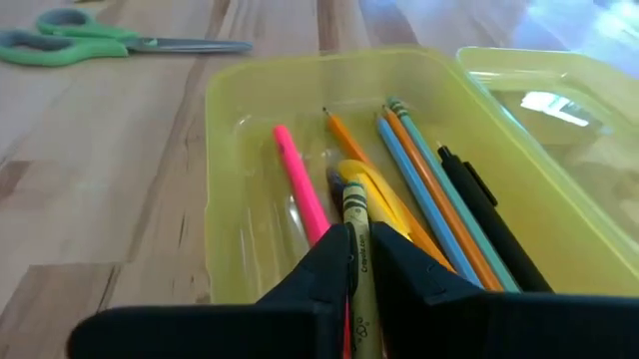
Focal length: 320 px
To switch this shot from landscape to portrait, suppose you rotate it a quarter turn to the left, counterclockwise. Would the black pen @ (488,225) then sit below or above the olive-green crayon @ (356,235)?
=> Above.
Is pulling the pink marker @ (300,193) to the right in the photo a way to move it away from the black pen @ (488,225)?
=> No.
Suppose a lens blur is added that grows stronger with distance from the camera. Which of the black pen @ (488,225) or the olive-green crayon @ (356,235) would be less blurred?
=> The olive-green crayon.
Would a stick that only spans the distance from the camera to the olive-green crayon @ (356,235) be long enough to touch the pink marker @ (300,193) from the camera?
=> No.
